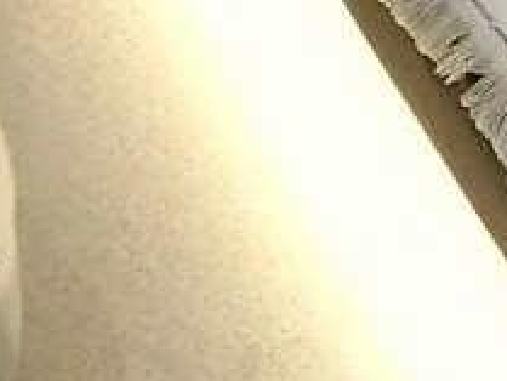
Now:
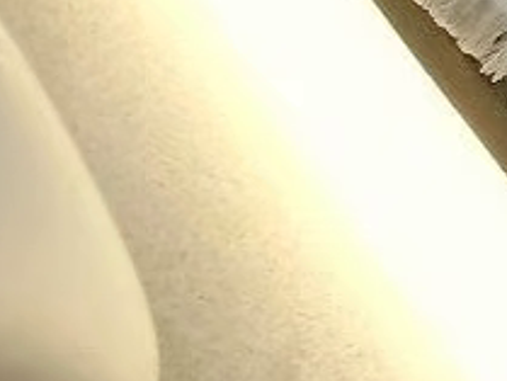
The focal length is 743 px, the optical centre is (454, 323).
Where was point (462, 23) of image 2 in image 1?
[420, 24]
